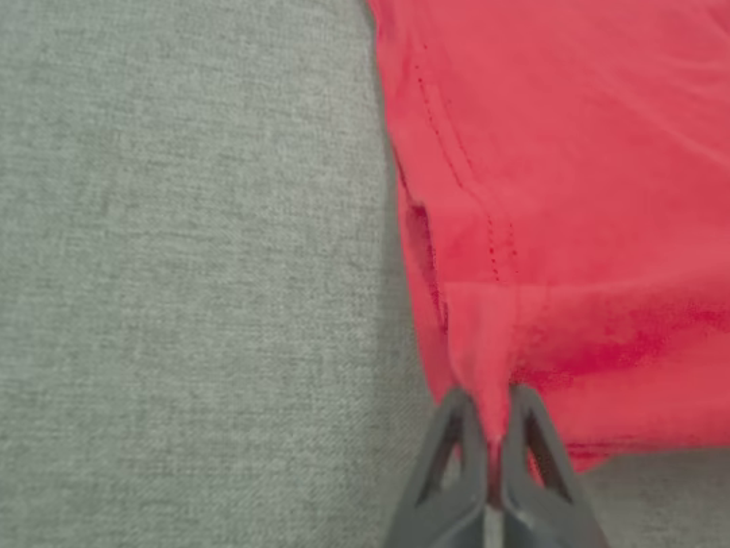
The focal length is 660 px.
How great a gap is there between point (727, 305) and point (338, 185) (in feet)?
0.352

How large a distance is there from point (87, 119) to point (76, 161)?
0.014 m

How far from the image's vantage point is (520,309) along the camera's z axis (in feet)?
0.476

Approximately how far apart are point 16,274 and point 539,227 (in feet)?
0.392

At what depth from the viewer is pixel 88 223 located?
0.489 feet

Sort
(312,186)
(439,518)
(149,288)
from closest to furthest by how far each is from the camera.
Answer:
(439,518) < (149,288) < (312,186)

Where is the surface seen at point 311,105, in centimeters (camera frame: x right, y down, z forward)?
(-1.3, -4.4, 18.5)

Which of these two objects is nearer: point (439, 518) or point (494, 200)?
point (439, 518)

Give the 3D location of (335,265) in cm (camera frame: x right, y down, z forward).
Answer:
(-0.6, -0.2, 15.4)

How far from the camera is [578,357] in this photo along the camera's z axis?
14.8 cm

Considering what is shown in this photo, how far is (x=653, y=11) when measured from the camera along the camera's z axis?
264mm

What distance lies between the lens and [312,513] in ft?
0.394

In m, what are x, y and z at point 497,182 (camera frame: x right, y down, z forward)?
(0.037, -0.025, 0.180)

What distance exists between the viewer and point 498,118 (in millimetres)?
200

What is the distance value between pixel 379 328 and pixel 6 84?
0.339 feet

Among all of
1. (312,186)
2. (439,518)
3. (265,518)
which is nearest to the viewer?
(439,518)

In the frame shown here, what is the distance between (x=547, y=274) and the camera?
6.43 inches

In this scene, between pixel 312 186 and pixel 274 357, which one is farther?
pixel 312 186

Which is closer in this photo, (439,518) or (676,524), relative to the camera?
(439,518)

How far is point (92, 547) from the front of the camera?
0.112 m

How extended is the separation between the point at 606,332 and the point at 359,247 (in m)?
0.063

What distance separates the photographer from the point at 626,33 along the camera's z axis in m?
0.248

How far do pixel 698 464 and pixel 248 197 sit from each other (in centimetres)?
12.3
